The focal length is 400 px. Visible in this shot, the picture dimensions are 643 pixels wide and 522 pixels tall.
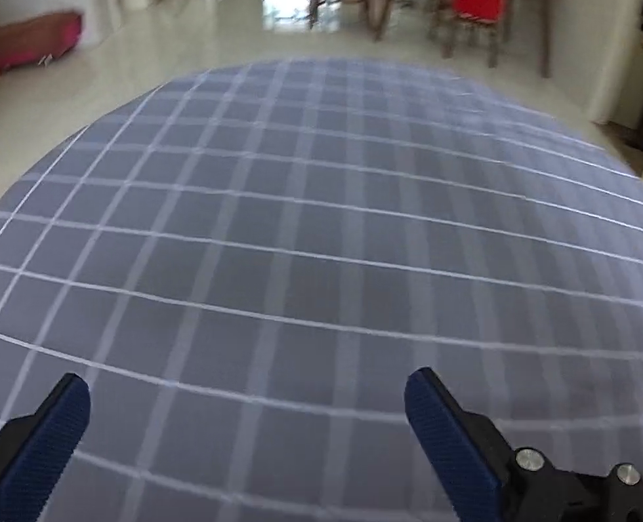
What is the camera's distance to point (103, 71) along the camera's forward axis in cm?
190.7

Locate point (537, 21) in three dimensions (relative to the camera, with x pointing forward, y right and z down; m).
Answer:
(2.395, 1.763, -1.802)

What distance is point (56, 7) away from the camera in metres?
1.890

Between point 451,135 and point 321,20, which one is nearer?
point 451,135

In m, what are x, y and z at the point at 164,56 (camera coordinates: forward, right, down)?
(2.045, -0.885, -1.229)

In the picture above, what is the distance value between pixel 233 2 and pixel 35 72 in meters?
1.863

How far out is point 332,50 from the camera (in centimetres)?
219.4

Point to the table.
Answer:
(308, 232)

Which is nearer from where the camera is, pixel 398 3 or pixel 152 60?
pixel 152 60

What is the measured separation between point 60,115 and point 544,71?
3150 mm

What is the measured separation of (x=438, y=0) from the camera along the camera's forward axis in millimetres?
2430

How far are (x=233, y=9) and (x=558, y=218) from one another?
11.132 feet

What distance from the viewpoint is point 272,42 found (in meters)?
2.233

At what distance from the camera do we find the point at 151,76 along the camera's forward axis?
1.835 meters

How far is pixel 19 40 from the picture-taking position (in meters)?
1.782

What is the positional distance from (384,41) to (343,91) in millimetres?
2527

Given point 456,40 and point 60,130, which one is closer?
point 60,130

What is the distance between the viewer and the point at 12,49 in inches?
71.13
